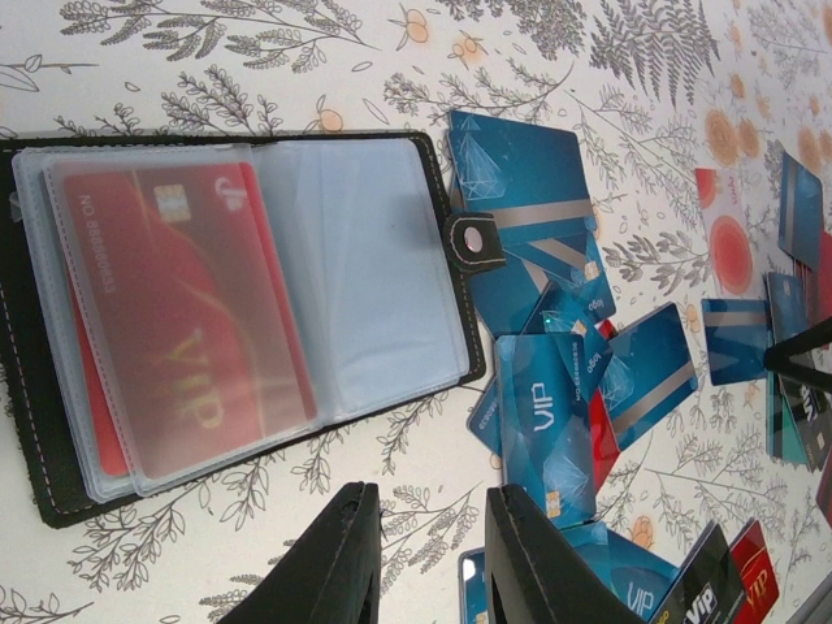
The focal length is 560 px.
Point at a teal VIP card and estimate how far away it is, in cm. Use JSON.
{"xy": [538, 358], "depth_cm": 25.3}
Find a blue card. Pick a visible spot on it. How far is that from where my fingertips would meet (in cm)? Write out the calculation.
Where the fingertips would meet: at (435, 513), depth ≈ 9.5 cm
Blue card: at (733, 317), depth ≈ 36.4 cm
Ahead = object depth - fingertip depth = 36.4 - 9.5 = 26.9 cm
Right of the fingertips ≈ 19.9 cm
Down from the fingertips ≈ -3.0 cm
Total distance = √(ahead² + right² + down²) = √(26.9² + 19.9² + (-3.0)²) = 33.6 cm
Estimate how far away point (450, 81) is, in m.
0.25
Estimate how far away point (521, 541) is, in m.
0.07
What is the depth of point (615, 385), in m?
0.28
